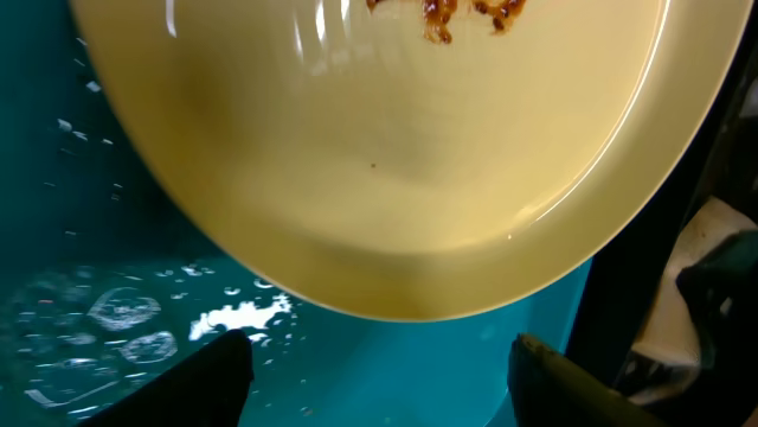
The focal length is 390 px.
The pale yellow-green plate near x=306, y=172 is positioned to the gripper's left.
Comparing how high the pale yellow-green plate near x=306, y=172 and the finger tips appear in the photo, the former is higher.
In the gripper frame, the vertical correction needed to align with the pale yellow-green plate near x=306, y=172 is 0.034 m up.
